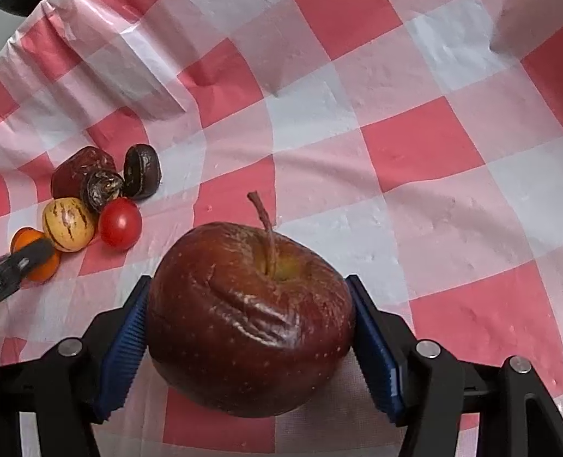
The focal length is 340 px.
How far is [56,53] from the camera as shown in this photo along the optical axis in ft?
0.654

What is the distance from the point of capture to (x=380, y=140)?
17.5 cm

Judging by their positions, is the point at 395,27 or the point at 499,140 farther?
the point at 395,27

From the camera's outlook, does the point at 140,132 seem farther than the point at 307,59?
Yes

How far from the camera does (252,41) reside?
0.206 meters

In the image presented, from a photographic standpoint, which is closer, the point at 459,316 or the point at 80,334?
the point at 459,316

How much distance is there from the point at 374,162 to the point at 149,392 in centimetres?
16.5

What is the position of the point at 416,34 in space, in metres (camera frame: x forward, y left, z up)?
(0.171, -0.088, 0.117)

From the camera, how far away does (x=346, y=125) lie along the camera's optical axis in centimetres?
19.3

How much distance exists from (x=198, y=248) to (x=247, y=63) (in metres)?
0.177

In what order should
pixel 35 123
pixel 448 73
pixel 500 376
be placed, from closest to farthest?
pixel 500 376 → pixel 448 73 → pixel 35 123

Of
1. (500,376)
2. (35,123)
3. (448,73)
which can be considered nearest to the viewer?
(500,376)

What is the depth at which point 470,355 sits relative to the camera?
101mm

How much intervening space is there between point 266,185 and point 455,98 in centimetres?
12.3

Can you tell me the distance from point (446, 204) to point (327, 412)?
100mm

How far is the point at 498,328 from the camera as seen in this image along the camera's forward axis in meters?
0.101

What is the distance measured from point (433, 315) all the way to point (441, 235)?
35mm

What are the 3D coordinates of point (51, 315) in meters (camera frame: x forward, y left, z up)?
(0.213, 0.177, -0.074)

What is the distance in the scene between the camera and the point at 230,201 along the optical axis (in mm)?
198

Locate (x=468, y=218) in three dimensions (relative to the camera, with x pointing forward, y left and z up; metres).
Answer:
(0.129, -0.081, 0.003)

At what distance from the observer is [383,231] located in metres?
0.145

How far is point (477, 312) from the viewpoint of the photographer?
10.8cm

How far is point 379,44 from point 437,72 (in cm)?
4.2
